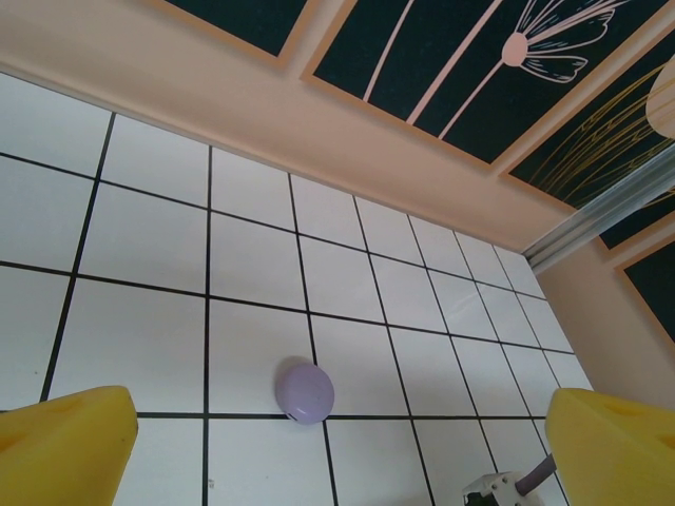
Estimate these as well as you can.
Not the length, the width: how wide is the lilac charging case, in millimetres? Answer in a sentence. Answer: That'd be about 48 millimetres.
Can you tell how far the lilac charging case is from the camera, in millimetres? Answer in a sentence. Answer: I'd estimate 330 millimetres.
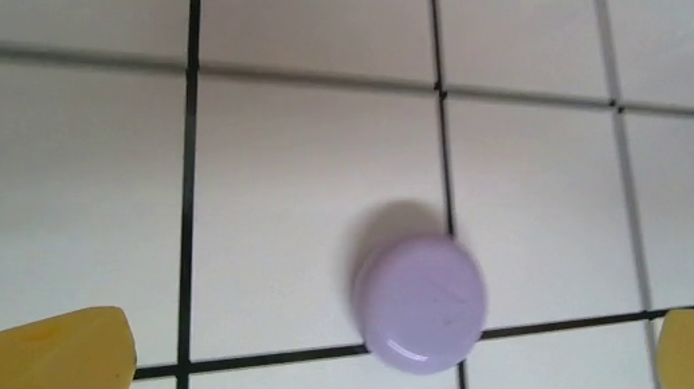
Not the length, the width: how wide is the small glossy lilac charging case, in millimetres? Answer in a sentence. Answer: That'd be about 47 millimetres.
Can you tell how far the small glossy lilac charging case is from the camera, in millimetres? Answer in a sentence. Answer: I'd estimate 181 millimetres.
